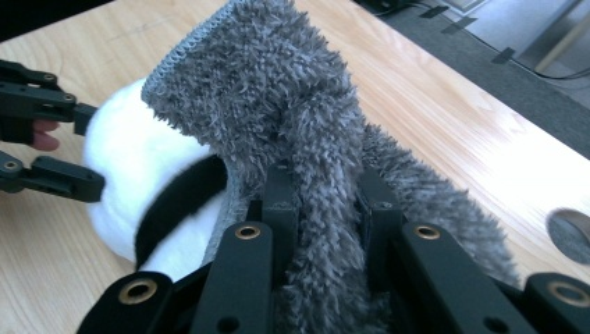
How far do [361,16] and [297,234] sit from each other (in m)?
0.394

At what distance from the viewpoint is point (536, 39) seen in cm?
122.5

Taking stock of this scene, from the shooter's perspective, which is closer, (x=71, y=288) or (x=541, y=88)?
(x=71, y=288)

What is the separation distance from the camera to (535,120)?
1.147 meters

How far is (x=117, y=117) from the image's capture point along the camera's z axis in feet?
0.597

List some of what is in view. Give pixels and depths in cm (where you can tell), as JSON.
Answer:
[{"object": "grey cloth", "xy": [277, 89]}, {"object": "panda", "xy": [139, 181], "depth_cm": 16.8}]

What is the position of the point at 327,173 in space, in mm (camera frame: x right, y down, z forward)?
(9, 2, 82)

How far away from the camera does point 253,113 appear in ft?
0.316

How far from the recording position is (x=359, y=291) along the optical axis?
0.239 ft

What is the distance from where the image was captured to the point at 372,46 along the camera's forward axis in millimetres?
366

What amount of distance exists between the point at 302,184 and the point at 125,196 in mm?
132

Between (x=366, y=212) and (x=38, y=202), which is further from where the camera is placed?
(x=38, y=202)

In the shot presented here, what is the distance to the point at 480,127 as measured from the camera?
0.311 m

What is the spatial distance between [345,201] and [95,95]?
0.338m

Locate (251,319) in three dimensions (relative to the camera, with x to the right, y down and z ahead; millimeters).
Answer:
(-7, 25, 49)

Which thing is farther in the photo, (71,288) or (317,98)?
(71,288)

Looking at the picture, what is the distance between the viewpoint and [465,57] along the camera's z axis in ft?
4.268

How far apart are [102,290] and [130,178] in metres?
0.115
